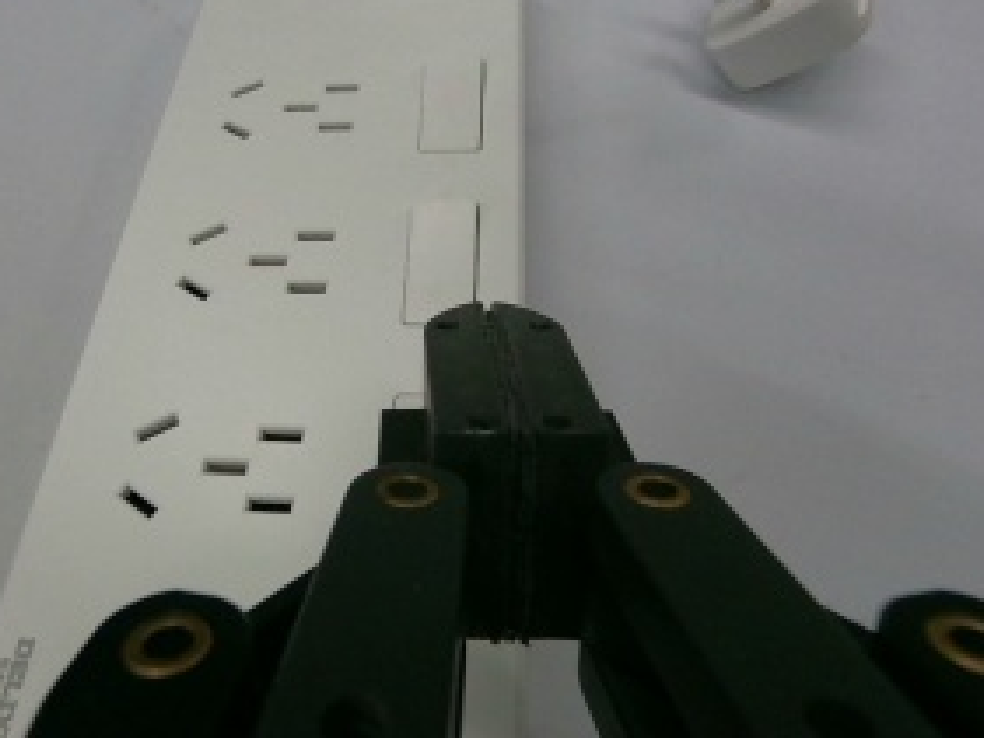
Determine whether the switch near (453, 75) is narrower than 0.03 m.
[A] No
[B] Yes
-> B
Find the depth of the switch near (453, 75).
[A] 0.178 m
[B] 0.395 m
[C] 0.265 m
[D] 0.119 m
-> A
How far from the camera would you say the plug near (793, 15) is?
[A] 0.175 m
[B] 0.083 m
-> A
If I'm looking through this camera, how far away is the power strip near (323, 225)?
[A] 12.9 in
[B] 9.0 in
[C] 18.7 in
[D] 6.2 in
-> D
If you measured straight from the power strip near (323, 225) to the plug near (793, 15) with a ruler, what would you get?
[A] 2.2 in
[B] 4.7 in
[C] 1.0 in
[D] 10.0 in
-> B
